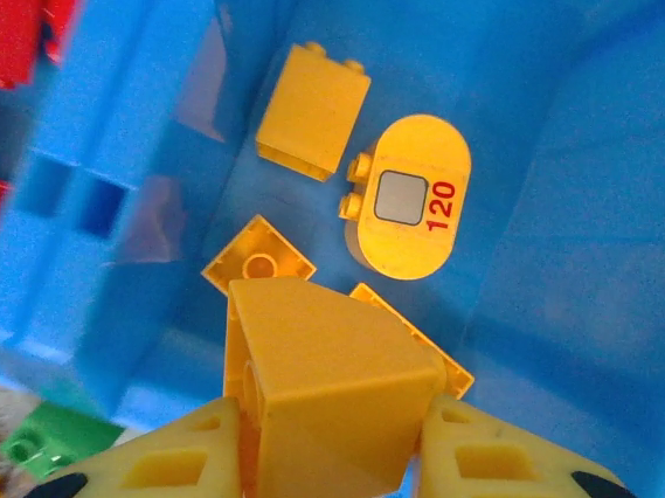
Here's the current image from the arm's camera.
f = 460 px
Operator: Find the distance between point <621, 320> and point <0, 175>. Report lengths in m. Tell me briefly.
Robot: The straight-line distance between point <621, 320> and point <0, 175> is 0.230m.
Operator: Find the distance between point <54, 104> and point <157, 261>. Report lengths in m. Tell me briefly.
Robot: The straight-line distance between point <54, 104> and point <157, 261> is 0.052m.
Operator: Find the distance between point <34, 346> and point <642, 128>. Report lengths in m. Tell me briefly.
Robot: The straight-line distance between point <34, 346> and point <642, 128> is 0.185m.
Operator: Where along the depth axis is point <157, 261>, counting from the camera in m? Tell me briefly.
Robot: The range from the camera to point <157, 261> is 0.127m.
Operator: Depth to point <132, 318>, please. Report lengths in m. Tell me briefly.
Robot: The estimated depth of point <132, 318> from the camera is 0.123m.
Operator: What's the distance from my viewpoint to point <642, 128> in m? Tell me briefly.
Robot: Point <642, 128> is at a depth of 0.154m.
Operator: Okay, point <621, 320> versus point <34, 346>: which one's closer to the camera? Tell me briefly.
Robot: Of point <621, 320> and point <34, 346>, the lower depth value goes to point <34, 346>.
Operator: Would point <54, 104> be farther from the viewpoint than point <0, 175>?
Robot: no
